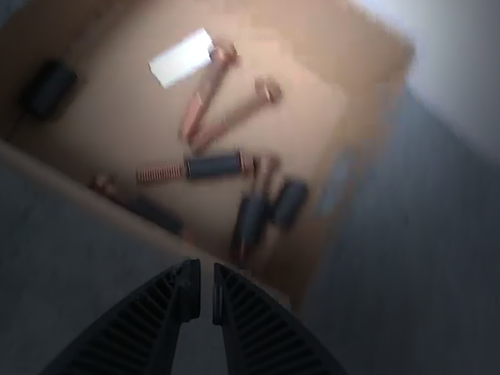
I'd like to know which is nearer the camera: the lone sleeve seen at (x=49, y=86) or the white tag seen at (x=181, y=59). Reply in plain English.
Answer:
The nearer one is the lone sleeve.
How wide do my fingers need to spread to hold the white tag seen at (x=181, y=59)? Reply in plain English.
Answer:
I'd put it at 2.3 cm.
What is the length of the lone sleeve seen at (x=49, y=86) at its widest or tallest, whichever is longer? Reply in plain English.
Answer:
I'd say 3.8 cm.
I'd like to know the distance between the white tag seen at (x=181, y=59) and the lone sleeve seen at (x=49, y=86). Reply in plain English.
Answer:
It's about 8.8 cm.
